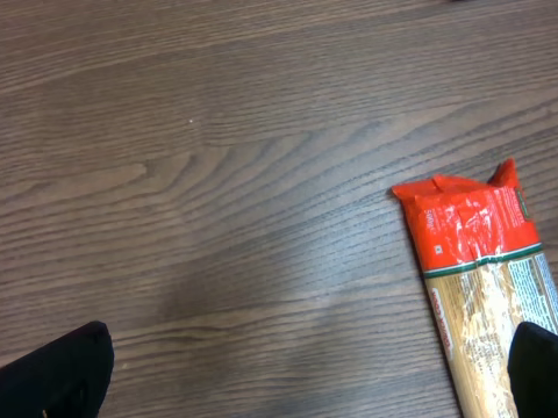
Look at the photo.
Seen from the camera, the spot at [95, 312] lies at a depth of 28.4 centimeters.
The spot at [429, 31] is at a depth of 30.6 centimeters.
Between the spot at [542, 289] and the spot at [30, 245], the one closer to the camera is the spot at [542, 289].
Of the spot at [87, 34] and the spot at [342, 268], the more distant from the viewpoint is the spot at [87, 34].
distance from the spot at [342, 268] to the spot at [80, 276] is roughly 19.4 centimeters
The real-world distance between the spot at [95, 312] and the spot at [542, 289] is approximately 31.1 centimeters.
